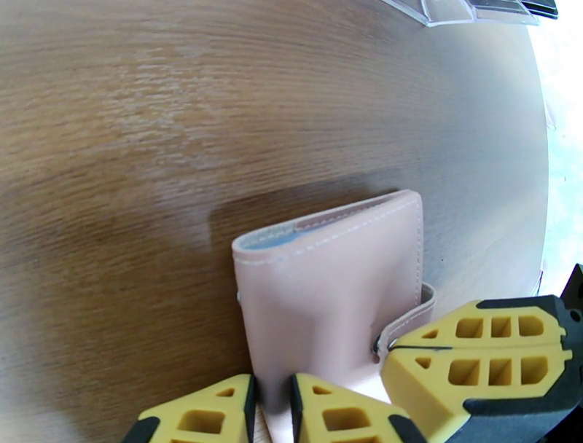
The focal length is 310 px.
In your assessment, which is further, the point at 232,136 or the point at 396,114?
the point at 396,114

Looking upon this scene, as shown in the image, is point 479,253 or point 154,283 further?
point 479,253

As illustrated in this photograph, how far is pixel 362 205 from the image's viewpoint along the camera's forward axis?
0.099 metres

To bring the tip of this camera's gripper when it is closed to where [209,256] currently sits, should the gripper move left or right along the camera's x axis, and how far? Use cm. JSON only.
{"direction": "left", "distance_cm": 2.0}

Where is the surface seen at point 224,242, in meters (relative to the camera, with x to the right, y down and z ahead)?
(-0.014, 0.003, 0.080)

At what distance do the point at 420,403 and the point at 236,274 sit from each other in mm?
67

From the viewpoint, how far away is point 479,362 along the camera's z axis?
0.230 feet

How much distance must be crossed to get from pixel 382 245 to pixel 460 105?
10.8 centimetres

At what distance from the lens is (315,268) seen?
0.261ft

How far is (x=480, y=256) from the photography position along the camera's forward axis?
167mm

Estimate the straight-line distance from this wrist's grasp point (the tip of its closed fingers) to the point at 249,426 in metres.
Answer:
0.021

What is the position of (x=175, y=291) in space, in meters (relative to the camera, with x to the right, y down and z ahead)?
(-0.027, 0.016, 0.075)

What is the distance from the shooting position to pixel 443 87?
0.404 ft

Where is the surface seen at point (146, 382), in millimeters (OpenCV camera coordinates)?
(-38, 44, 74)

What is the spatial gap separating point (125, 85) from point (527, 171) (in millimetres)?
331

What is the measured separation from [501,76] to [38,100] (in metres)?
0.283

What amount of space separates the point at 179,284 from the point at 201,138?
0.038 meters

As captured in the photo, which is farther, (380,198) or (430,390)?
(380,198)

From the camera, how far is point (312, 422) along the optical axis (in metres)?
0.061

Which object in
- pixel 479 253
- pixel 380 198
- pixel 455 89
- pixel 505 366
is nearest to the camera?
pixel 505 366

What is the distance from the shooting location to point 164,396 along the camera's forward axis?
0.253 feet

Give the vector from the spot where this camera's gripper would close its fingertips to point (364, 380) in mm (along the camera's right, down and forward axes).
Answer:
(29, 8, 11)

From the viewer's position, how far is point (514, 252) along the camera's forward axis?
0.711 ft

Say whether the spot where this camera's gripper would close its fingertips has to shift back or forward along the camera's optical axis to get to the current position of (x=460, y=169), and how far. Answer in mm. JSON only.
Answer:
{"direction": "forward", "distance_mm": 47}

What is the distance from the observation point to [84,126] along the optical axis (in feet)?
0.189

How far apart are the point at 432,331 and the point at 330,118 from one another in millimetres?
80

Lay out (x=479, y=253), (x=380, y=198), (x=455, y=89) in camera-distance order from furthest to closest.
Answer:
1. (x=479, y=253)
2. (x=455, y=89)
3. (x=380, y=198)
